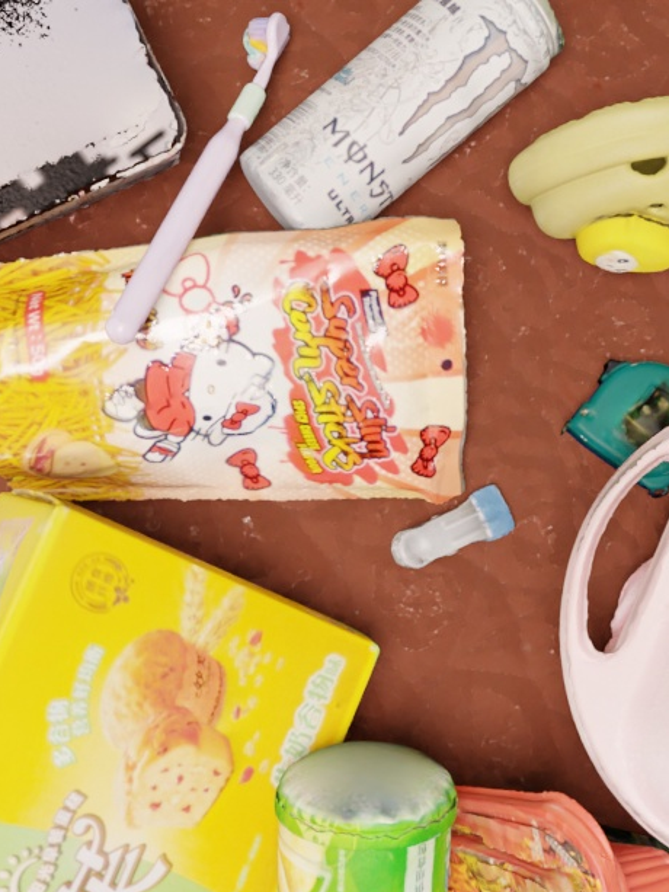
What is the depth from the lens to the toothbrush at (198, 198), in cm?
56.2
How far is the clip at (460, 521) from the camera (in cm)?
61.0
